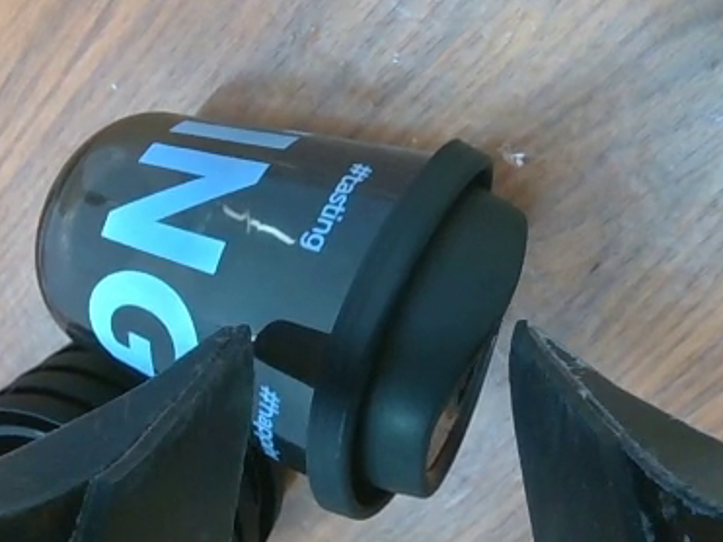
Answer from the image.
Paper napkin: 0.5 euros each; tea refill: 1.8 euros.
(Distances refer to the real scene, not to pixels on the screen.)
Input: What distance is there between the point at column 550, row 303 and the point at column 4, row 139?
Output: 17.9 centimeters.
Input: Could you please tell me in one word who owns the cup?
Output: Unknown
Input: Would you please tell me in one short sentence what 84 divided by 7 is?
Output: 84 divided by 7 is 12.
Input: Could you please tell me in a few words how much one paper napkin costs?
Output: 0.5 euros each
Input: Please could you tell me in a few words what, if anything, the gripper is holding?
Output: Nothing seems to be gripped yet
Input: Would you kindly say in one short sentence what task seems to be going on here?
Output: The gripper seems to be reaching for a dark lidded cup lying on its side.
